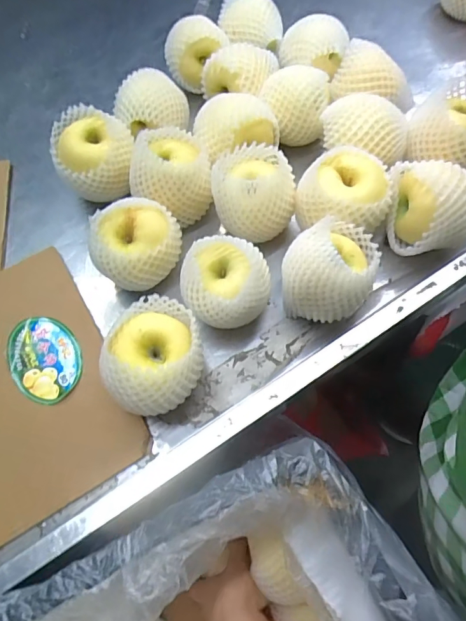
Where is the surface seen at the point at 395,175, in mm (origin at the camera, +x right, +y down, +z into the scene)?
(165, -137, 449)

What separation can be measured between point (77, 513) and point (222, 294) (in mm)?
230

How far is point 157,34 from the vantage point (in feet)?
2.312

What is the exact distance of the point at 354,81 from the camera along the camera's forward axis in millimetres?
520

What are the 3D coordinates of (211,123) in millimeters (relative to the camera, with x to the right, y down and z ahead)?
(-24, -208, 492)

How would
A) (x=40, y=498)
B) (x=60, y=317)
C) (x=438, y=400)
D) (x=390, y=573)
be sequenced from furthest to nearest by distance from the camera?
(x=438, y=400), (x=60, y=317), (x=40, y=498), (x=390, y=573)

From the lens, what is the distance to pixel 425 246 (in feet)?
1.475

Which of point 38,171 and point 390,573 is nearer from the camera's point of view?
point 390,573

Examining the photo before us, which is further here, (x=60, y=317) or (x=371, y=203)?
(x=60, y=317)

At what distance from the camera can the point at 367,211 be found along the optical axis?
0.433 m

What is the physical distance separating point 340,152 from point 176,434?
323mm

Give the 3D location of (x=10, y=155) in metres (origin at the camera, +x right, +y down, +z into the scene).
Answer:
(-0.300, -0.209, 0.597)

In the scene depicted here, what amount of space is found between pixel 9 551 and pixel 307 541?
250 mm

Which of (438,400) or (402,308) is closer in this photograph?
(402,308)

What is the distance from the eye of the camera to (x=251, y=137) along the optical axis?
1.625 feet

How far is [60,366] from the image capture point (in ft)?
1.457

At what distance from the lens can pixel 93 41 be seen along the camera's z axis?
2.323 ft

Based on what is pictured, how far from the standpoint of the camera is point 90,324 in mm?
472

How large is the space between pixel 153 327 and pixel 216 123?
0.248 m

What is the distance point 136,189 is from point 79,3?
0.493 m

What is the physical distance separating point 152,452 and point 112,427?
45mm

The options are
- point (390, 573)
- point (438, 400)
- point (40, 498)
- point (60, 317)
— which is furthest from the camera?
point (438, 400)

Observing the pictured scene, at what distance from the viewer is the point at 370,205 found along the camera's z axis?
16.97 inches
